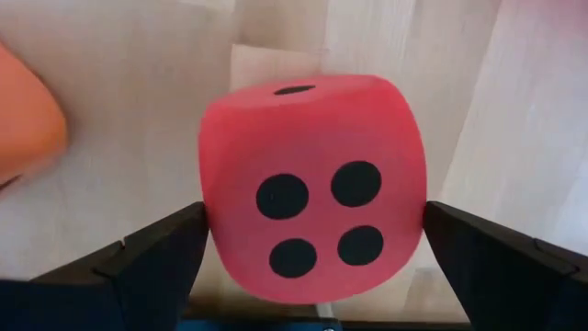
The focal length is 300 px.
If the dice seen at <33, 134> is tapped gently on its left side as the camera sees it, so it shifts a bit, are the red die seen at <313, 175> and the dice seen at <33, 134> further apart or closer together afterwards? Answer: Closer together.
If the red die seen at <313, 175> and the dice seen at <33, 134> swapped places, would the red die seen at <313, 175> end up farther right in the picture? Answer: No.
